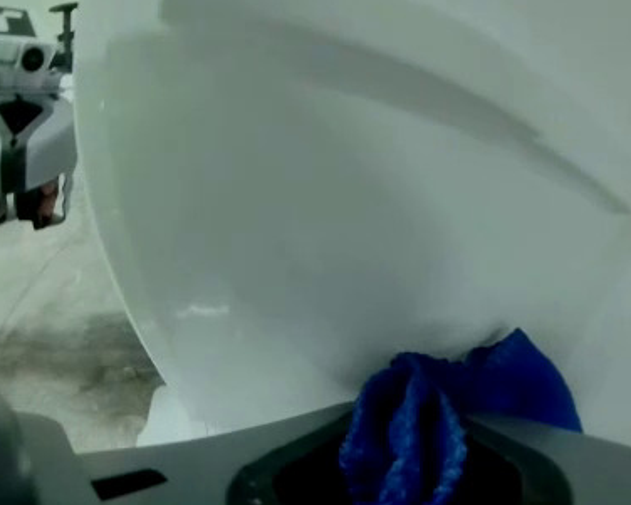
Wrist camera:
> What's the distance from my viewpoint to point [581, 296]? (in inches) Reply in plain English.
The camera sees point [581, 296] at a depth of 2.5 in.
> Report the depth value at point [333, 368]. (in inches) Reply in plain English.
The image puts point [333, 368] at a depth of 3.8 in.
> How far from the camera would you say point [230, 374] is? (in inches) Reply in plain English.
The distance between the camera and point [230, 374] comes out to 4.2 in.
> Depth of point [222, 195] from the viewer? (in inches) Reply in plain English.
The camera is separated from point [222, 195] by 3.6 in.
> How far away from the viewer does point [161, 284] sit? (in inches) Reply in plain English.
Point [161, 284] has a depth from the camera of 4.0 in.
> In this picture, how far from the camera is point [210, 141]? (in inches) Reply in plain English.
The depth of point [210, 141] is 3.5 in.
